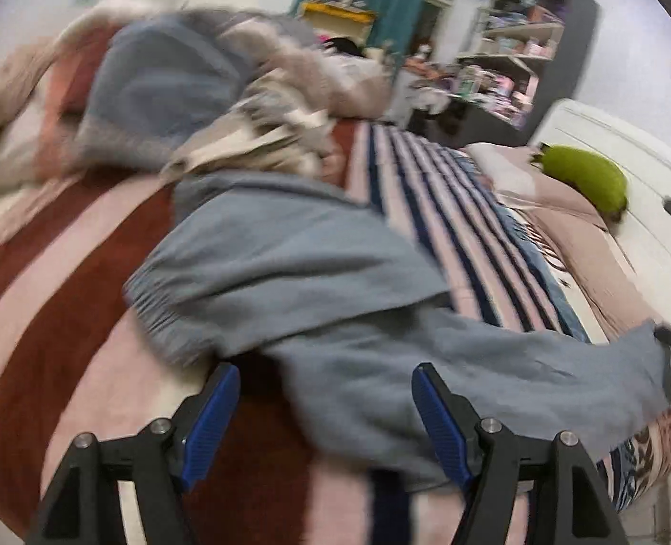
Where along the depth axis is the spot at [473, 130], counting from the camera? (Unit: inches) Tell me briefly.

I'd say 50.1 inches.

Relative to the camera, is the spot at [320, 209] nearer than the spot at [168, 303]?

no

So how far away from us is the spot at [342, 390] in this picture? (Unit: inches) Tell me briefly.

Roughly 5.5 inches.

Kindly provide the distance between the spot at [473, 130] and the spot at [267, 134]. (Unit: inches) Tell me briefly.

Estimated: 54.9 inches.

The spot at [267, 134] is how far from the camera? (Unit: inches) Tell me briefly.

Depth: 11.4 inches.

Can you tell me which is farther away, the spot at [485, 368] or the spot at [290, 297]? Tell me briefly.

It's the spot at [485, 368].

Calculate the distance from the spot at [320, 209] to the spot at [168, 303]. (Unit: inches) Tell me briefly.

Roughly 4.6 inches.

